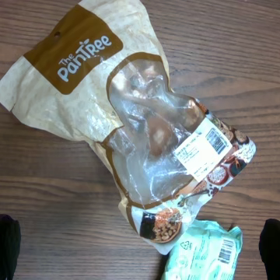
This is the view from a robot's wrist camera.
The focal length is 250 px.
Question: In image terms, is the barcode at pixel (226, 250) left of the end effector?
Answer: no

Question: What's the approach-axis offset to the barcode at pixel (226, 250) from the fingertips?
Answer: about 11.4cm

